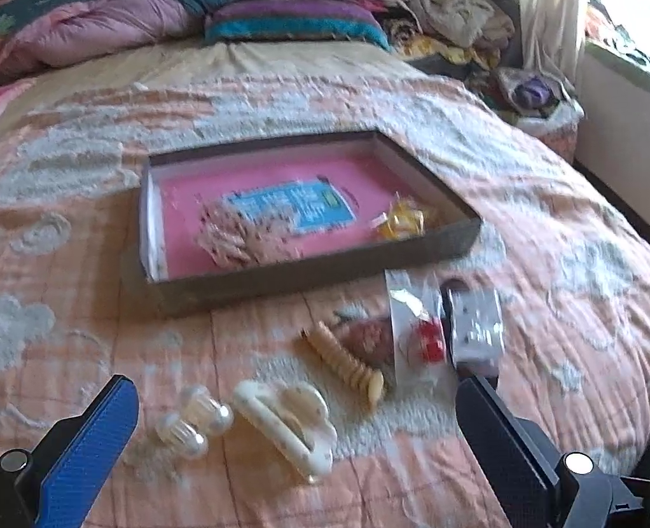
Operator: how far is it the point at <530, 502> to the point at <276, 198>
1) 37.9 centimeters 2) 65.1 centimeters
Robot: 1)
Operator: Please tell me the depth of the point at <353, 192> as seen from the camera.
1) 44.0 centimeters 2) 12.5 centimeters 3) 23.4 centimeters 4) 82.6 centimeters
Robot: 1)
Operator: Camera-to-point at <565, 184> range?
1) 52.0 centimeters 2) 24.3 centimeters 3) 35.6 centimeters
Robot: 1)
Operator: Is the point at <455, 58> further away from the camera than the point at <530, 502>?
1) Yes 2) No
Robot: 1)
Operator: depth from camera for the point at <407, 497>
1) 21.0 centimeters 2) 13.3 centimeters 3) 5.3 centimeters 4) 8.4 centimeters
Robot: 1)
